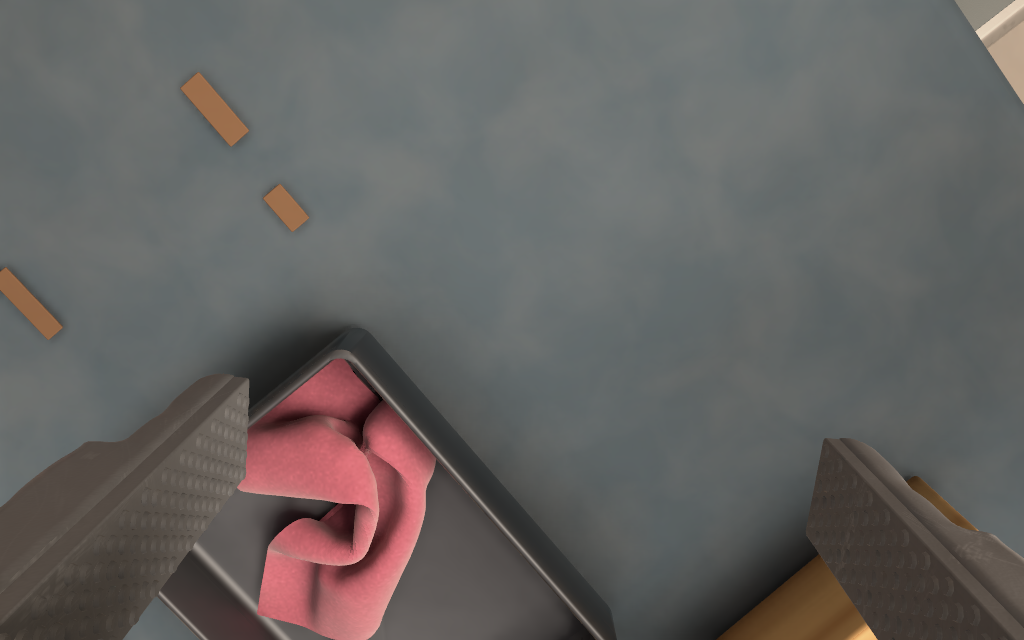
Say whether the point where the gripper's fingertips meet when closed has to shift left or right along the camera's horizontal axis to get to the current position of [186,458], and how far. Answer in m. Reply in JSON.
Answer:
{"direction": "left", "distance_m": 0.063}

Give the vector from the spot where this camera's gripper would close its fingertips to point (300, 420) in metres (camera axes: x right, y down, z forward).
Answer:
(-0.111, 0.019, 0.248)

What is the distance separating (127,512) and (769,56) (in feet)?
1.273

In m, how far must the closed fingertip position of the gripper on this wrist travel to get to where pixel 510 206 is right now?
0.267

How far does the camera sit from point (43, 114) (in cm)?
44.8

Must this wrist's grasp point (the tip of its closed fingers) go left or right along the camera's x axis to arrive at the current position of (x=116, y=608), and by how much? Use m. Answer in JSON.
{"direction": "left", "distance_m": 0.065}

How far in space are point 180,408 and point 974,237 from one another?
1.368 feet

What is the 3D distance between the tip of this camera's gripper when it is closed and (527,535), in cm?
26.9

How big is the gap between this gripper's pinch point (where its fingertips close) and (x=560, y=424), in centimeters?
28.0

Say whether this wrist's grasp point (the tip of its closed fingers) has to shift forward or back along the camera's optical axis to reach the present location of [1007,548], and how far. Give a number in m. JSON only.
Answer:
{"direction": "back", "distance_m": 0.051}

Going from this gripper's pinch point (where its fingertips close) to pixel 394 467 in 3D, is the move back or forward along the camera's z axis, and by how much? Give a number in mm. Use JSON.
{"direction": "forward", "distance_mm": 241}

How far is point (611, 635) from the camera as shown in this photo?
1.544 feet

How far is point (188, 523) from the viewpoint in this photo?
16.9 cm

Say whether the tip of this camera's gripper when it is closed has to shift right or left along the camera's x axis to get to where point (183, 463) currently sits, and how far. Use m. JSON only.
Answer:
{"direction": "left", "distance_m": 0.063}

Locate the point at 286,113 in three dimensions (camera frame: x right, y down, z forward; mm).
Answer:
(-111, -102, 447)

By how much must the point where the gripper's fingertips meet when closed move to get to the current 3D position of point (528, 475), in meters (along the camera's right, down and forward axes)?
(0.004, 0.053, 0.285)

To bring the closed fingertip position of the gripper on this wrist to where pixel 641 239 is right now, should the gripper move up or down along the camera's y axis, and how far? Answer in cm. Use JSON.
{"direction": "up", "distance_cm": 7.2}

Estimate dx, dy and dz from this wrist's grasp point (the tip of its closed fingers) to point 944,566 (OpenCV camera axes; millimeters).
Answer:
(65, 9, -60)

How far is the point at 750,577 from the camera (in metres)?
0.504

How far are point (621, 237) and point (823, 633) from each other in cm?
22.1
